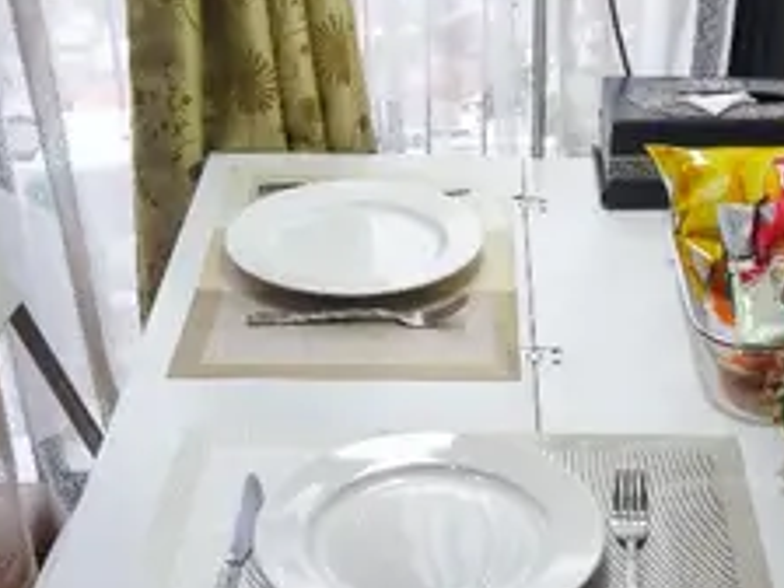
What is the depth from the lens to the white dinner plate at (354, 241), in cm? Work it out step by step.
Opposite edges: (224, 240), (484, 240)
Physical span parallel to the image plane: about 26.4 cm
Apparent span = 484 - 224 = 260 px
Focal length: about 1370 px
Depth = focal length * physical span / apparent span = 1370 * 26.4 / 260 = 139.1 cm
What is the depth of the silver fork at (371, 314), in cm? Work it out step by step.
Opposite edges: (247, 324), (464, 309)
Physical span parallel to the image plane: about 20.4 cm
Apparent span = sqrt((464 - 247)^2 + (324 - 309)^2) = 218 px
Depth = focal length * physical span / apparent span = 1370 * 20.4 / 218 = 128.2 cm
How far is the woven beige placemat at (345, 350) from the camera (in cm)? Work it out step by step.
Opposite edges: (189, 304), (518, 306)
Physical span parallel to the image plane: about 30.2 cm
Apparent span = sqrt((518 - 189)^2 + (306 - 304)^2) = 329 px
Depth = focal length * physical span / apparent span = 1370 * 30.2 / 329 = 125.8 cm
